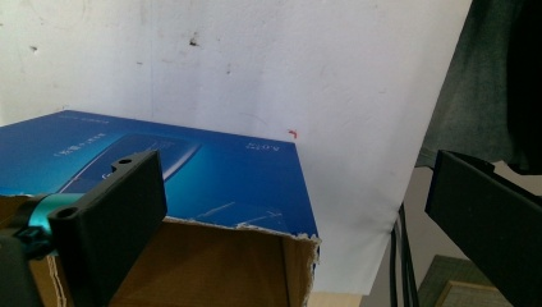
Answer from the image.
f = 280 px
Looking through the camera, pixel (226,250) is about twenty-eight centimetres away.
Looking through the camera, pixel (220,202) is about seventeen centimetres away.
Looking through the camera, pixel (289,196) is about nineteen centimetres away.
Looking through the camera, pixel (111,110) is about twenty-nine centimetres away.
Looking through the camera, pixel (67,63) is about twenty-seven centimetres away.
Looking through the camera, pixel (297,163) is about twenty-five centimetres away.
